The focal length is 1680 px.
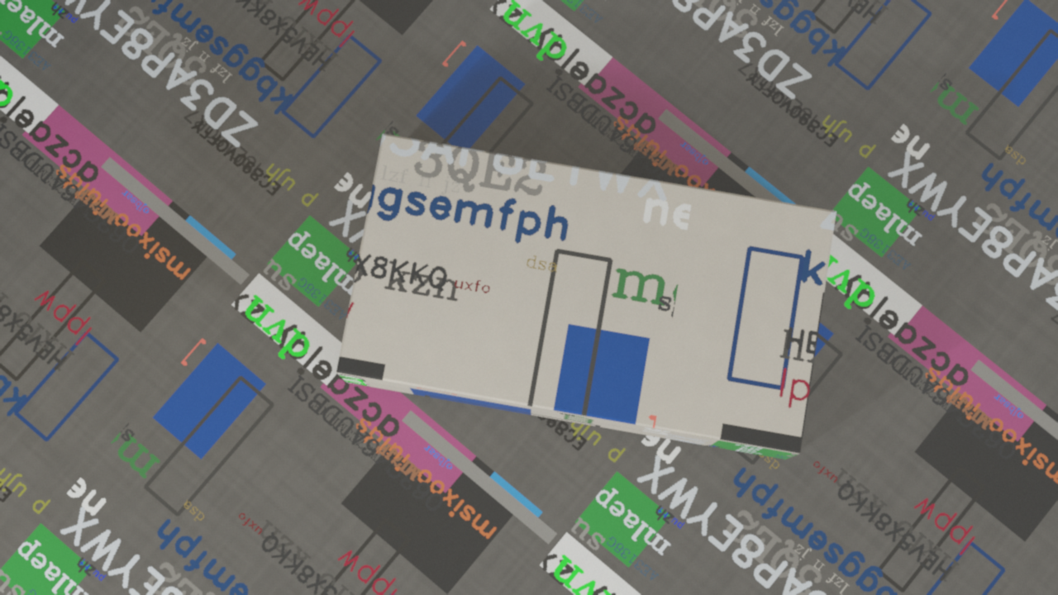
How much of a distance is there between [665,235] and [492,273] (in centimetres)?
6.6

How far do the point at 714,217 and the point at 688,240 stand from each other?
0.044 ft

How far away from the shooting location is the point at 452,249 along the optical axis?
624 millimetres

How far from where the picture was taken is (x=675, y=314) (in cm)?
62.0

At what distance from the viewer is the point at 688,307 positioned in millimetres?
620

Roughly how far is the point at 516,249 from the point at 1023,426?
0.210 metres

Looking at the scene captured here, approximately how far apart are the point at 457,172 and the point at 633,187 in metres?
0.066

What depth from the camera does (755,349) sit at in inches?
24.33

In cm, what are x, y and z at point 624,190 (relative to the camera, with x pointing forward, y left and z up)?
(62.7, -3.6, 4.0)

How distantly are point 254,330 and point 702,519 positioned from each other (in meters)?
0.188

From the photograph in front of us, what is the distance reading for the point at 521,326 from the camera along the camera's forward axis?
2.031 feet

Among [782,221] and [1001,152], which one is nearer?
[782,221]

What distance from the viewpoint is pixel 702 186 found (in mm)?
665

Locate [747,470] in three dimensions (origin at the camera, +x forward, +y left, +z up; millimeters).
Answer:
(648, -84, -67)

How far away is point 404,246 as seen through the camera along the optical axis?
62.4cm

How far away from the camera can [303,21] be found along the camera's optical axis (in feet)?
2.217

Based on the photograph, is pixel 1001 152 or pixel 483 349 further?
pixel 1001 152

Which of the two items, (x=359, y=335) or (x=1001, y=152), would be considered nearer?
(x=359, y=335)

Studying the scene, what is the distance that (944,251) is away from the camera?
0.662 m

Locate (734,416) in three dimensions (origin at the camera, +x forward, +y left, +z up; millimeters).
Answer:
(614, -75, -43)

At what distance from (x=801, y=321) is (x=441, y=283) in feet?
0.438
